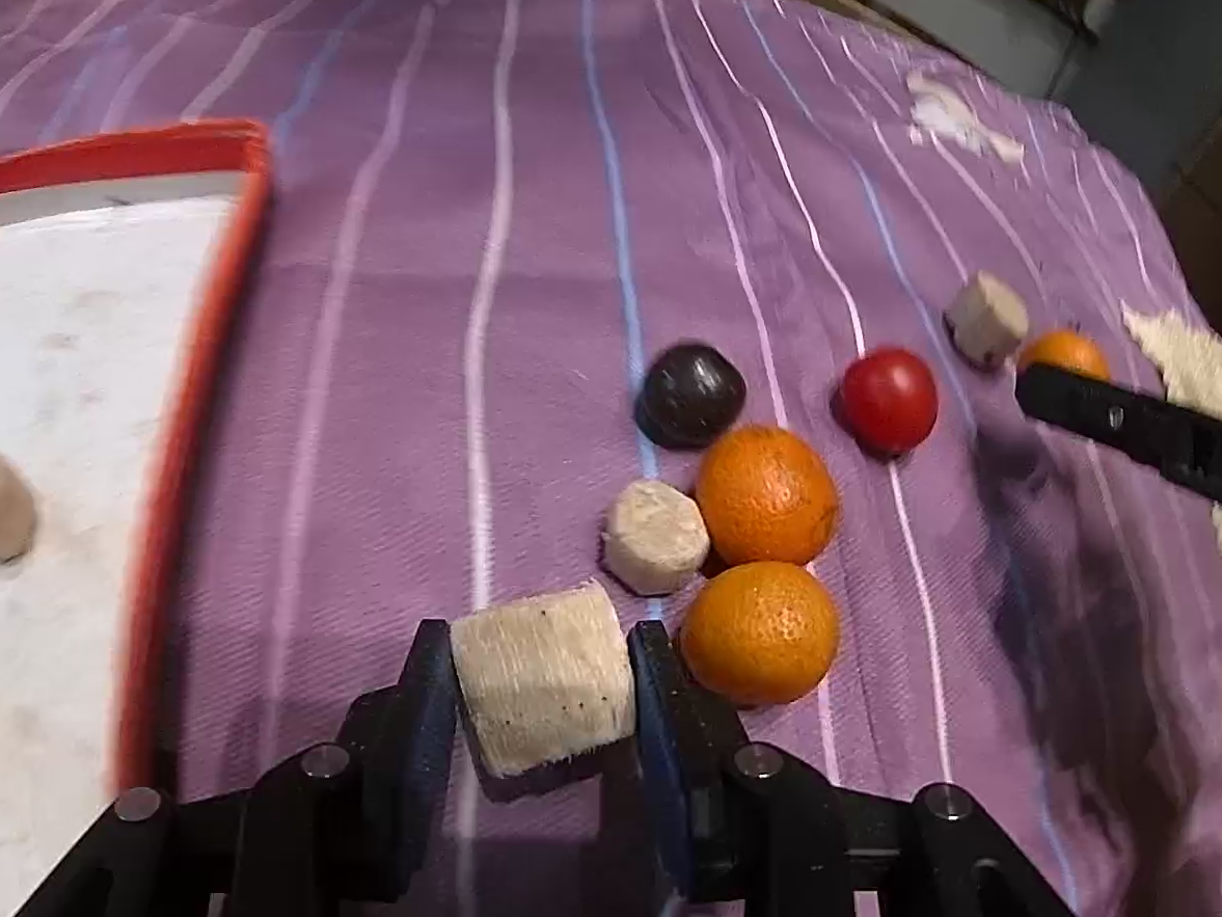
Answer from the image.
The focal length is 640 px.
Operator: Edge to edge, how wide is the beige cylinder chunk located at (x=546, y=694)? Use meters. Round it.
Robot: 0.03 m
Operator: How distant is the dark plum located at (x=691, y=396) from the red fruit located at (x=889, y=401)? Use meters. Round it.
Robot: 0.06 m
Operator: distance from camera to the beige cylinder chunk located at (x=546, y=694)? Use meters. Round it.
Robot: 0.10 m
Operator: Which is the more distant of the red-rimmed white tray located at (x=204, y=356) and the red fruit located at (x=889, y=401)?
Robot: The red fruit
